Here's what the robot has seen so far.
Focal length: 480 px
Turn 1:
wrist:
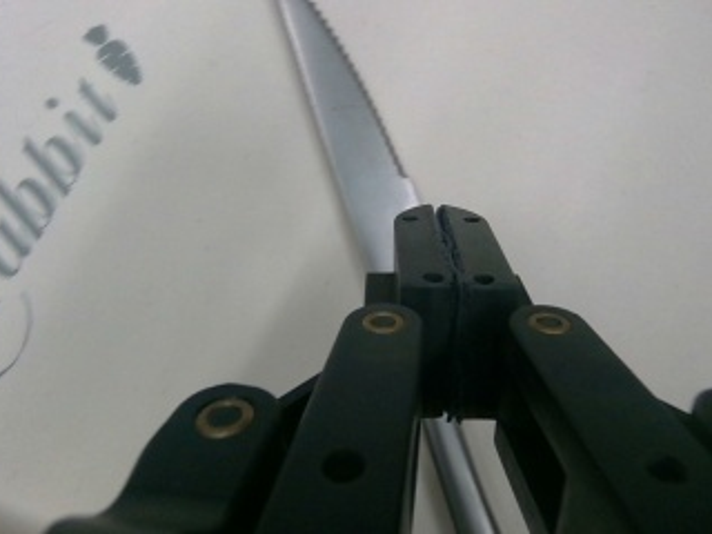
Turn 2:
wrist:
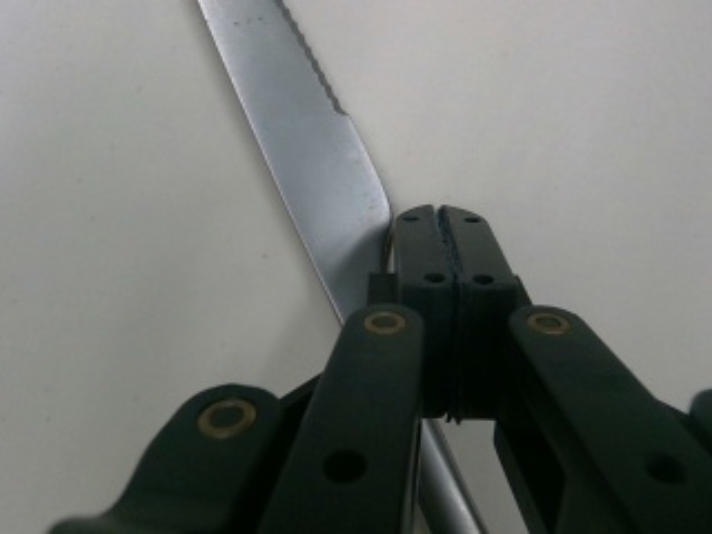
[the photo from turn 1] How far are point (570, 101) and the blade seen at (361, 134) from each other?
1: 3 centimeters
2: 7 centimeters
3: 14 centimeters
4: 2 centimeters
2
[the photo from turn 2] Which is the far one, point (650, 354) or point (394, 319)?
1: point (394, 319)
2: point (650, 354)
2
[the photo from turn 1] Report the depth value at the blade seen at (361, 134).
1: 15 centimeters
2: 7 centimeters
1
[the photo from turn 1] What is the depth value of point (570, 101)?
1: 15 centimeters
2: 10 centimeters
1
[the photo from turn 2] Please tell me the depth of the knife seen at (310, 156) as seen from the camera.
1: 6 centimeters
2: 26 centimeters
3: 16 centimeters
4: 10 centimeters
4
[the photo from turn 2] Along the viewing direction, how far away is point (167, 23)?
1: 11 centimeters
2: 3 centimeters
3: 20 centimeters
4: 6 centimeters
1
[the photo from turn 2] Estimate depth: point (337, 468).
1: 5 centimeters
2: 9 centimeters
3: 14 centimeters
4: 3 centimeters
1
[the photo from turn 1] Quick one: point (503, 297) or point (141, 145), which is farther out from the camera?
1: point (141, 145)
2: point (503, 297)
1
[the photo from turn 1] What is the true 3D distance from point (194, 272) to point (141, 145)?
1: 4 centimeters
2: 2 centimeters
1
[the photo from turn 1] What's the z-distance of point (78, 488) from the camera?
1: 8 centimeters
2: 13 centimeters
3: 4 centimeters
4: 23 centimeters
2
